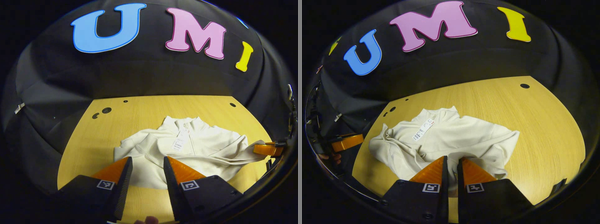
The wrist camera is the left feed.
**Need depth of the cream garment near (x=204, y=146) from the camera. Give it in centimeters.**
31.3

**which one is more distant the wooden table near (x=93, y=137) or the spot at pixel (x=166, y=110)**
spot at pixel (x=166, y=110)

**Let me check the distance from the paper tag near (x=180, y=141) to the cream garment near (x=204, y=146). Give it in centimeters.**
10.5

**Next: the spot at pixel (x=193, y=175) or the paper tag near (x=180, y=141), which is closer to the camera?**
spot at pixel (x=193, y=175)

